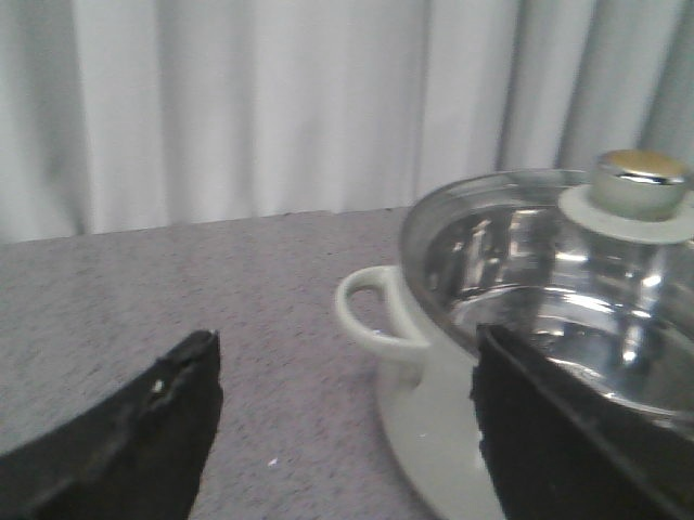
- Looking at this photo, what's the depth of the spot at (502,289)?
a) 21.6 centimeters
b) 42.1 centimeters
c) 11.1 centimeters
- b
- Depth estimate for the spot at (271,364), please.
a) 42.8 centimeters
b) 20.9 centimeters
c) 87.9 centimeters
- a
- What is the depth value of the spot at (368,54)?
a) 56.5 centimeters
b) 82.9 centimeters
c) 38.5 centimeters
- a
- What is the depth value of the spot at (68,191)?
a) 110.0 centimeters
b) 203.4 centimeters
c) 32.2 centimeters
d) 59.5 centimeters
- d
- The spot at (453,242) or the spot at (527,492): which one is nearer the camera?
a) the spot at (453,242)
b) the spot at (527,492)
- b
